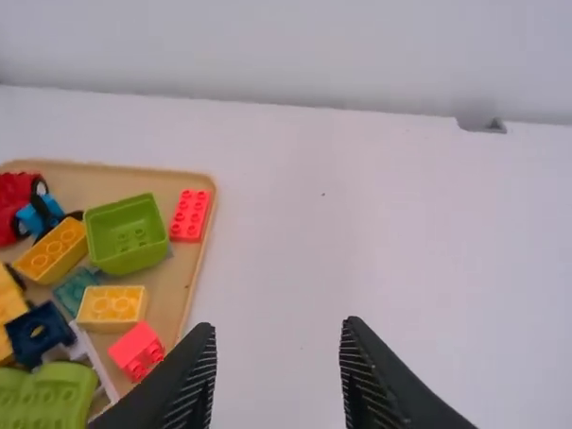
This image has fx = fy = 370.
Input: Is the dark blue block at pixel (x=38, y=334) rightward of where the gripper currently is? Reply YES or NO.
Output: NO.
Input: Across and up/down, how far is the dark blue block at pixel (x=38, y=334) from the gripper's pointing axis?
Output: 16.9 cm left, 12.2 cm down.
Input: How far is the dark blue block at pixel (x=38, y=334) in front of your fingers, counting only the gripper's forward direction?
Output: Around 12.1 cm.
